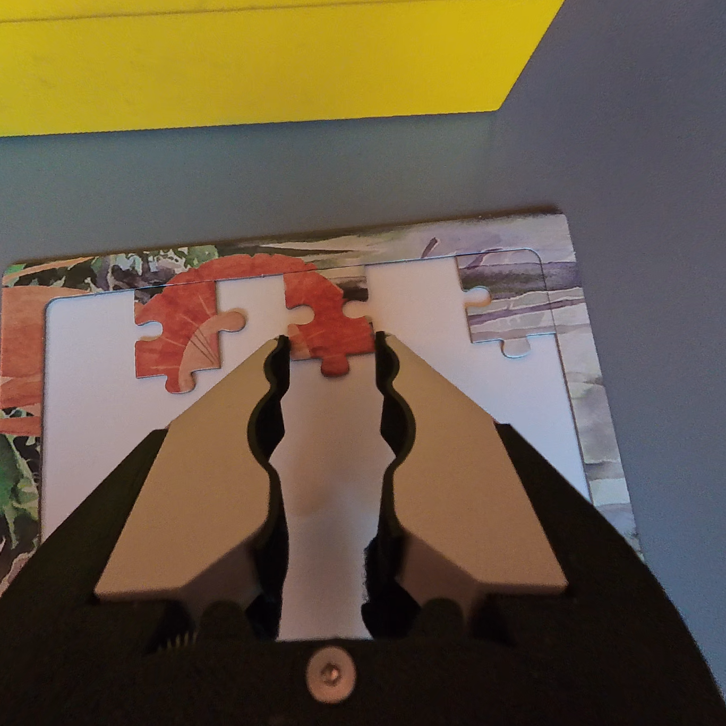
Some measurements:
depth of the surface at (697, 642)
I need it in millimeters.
142 mm.

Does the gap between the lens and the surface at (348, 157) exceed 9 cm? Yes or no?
Yes.

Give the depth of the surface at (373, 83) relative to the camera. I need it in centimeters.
15.9 cm.

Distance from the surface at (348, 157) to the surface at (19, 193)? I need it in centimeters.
13.1 cm.

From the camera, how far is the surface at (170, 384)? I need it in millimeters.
150 mm.

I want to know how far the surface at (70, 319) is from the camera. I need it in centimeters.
15.4 cm.

